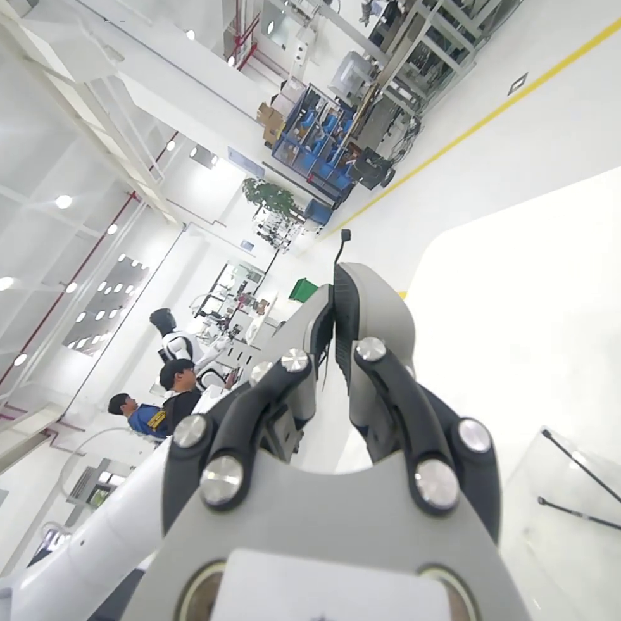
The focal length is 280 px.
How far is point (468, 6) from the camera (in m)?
2.85
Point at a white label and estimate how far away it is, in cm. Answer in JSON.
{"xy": [269, 594], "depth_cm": 4.5}
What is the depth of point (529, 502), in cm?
22.7
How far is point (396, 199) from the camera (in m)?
2.94
